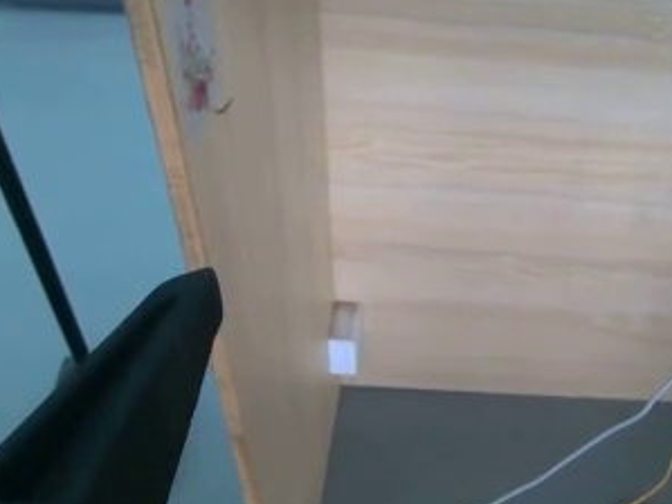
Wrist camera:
How far back from the lens is pixel (322, 480)? Roughly is fine.
Answer:
Measured from the camera, pixel (322, 480) is 1.11 meters away.
what depth is pixel (419, 307) at
Roughly is fine.
Answer:
In camera coordinates, pixel (419, 307) has a depth of 1.14 meters.
distance camera pixel (668, 451)
Roughly is fine.
Answer:
The camera is separated from pixel (668, 451) by 1.14 meters.
i need the depth for pixel (389, 421)
Roughly is fine.
Answer:
Pixel (389, 421) has a depth from the camera of 1.21 meters.
